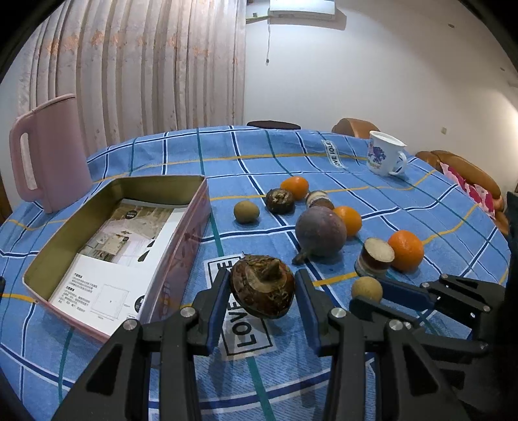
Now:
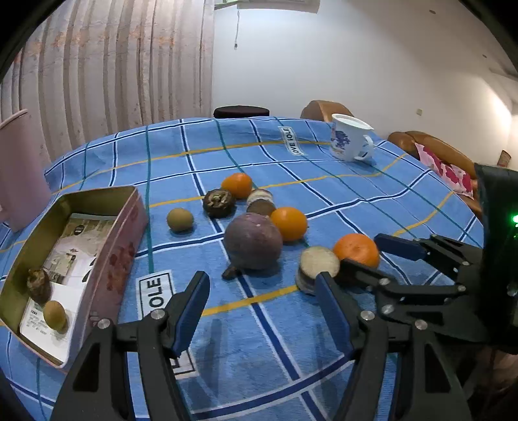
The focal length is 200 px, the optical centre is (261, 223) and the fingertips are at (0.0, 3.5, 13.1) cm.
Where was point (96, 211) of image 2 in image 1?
[152, 199]
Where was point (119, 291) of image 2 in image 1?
[187, 271]
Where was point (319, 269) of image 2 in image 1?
[381, 255]
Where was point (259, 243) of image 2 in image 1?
[333, 229]
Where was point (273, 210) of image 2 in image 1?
[332, 208]
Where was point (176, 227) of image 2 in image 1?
[243, 218]
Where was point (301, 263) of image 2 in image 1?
[366, 250]
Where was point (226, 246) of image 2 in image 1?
[297, 234]
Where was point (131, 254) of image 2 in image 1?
[196, 239]
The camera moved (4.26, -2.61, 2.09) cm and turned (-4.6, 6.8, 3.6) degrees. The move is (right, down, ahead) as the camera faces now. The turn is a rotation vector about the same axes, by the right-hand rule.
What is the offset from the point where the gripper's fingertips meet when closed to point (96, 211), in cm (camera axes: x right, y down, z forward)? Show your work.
In image 1: (152, 199)
Lens distortion: significant, but it mostly cancels in the depth
Without the rotation = (152, 199) rotated by (4.6, -6.8, -3.6) degrees = (115, 188)
Shift in y = 188 − 211 = -23 px
Pixels from centre = 188 − 223 = -35 px
Depth = (focal length × move down − pixels from centre × move ahead) / shift = (200 × (-2.61) − (-35) × 2.09) / (-23) = (-522 − (-73.15)) / (-23) = -448.85 / (-23) = 19.5 cm
Right of the camera ≈ -21.5 cm
Down from the camera ≈ -1.6 cm
Offset = (right, down, depth) − fingertips = (-21.5, -1.6, 19.5) − (0.0, 3.5, 13.1) = (-21.5, -5.1, 6.4) cm
Between the fingers? no
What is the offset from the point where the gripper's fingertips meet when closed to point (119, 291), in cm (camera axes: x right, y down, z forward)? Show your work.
In image 1: (187, 271)
Lens distortion: too large to triangulate
Depth ≈ 13.1 cm
Right of the camera ≈ -12.0 cm
Down from the camera ≈ 5.9 cm
Offset = (right, down, depth) − fingertips = (-12.0, 5.9, 13.1) − (0.0, 3.5, 13.1) = (-12.0, 2.4, 0.0) cm
Between the fingers? no
